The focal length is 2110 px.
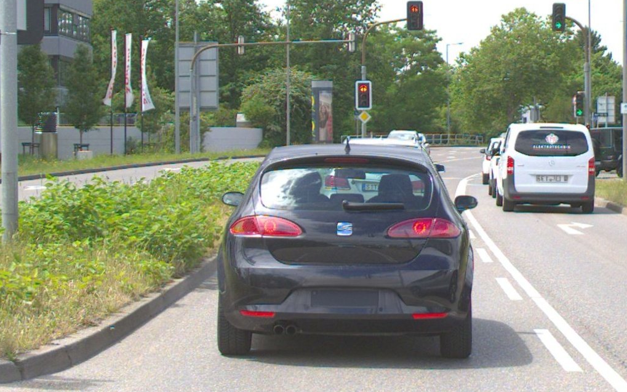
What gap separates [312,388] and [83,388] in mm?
1357

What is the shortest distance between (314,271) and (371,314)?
1.47ft

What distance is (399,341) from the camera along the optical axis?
13528mm

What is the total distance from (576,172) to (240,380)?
30.2 metres

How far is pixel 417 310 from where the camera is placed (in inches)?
525

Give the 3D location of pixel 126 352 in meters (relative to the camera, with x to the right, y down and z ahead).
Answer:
(-1.29, 1.07, 14.57)

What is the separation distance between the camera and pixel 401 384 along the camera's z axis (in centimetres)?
1292

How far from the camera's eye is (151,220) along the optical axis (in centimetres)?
2038

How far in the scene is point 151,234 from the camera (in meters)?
20.3

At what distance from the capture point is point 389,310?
1342cm

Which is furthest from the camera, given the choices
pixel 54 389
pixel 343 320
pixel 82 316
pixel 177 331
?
pixel 177 331

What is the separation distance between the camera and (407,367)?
13997mm

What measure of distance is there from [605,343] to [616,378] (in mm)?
2263

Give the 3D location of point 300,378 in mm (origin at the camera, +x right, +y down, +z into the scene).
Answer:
(-80, 1139, 13260)

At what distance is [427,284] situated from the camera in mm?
13369

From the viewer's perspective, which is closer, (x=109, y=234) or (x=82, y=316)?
(x=82, y=316)

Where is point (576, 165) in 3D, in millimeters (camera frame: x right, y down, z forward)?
(5311, -610, 42455)

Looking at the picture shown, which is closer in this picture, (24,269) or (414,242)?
(414,242)

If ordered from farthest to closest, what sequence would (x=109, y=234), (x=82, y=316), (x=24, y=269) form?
(x=109, y=234), (x=24, y=269), (x=82, y=316)

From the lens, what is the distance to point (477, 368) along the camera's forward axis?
45.7ft

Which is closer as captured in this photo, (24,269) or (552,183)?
(24,269)

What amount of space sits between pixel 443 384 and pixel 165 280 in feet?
18.4

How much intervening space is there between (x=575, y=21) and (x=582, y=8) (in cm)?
48
